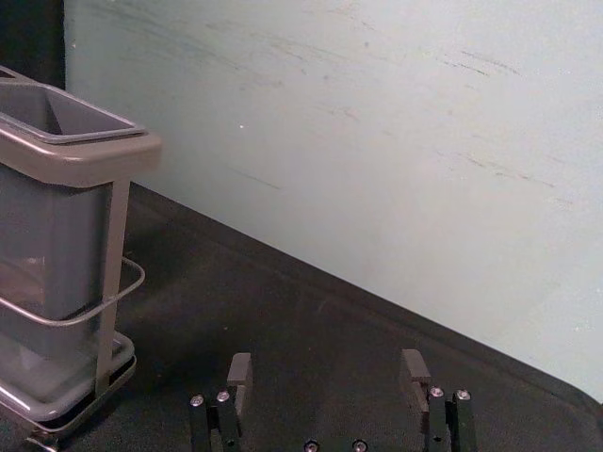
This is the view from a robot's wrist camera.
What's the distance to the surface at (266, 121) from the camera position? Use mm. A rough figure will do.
687 mm.
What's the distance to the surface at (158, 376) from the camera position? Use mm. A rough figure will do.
250 mm.
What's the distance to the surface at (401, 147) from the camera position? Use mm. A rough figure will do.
629 mm.
